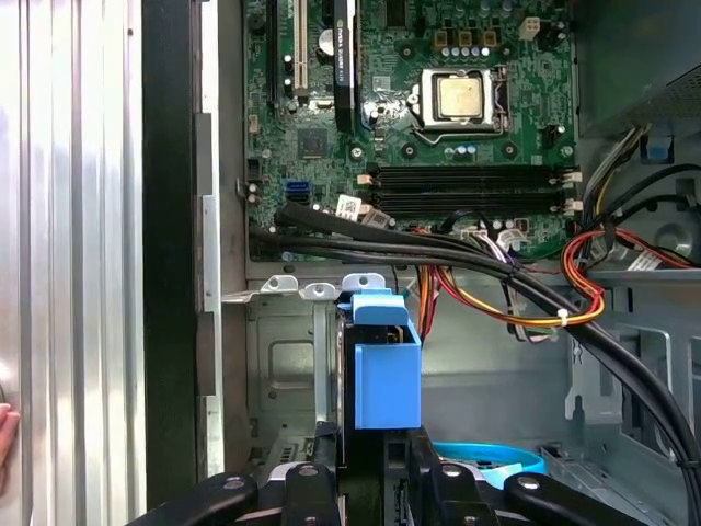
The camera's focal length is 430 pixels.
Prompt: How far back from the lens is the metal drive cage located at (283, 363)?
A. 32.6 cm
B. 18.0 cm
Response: A

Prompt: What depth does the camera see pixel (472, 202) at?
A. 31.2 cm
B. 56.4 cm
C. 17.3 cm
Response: A

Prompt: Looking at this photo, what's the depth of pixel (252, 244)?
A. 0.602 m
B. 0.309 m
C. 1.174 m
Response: B

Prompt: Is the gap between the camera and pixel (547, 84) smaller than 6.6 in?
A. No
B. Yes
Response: A

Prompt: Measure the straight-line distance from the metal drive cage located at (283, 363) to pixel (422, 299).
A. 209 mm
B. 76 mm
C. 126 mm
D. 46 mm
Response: C

